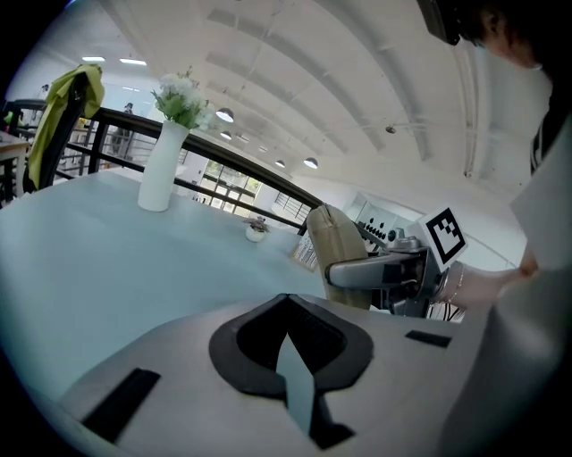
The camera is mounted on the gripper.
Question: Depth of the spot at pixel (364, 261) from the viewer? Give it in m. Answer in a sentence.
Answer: It's roughly 0.12 meters from the lens.

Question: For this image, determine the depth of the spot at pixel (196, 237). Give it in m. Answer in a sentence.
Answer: The spot at pixel (196, 237) sits about 0.29 meters away.

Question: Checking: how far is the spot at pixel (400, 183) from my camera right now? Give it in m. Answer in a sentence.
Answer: I'd say 2.99 meters.

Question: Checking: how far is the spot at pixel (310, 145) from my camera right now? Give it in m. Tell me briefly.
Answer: Somewhere near 4.96 meters.

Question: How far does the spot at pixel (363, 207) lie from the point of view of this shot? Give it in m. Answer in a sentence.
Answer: I'd estimate 4.81 meters.

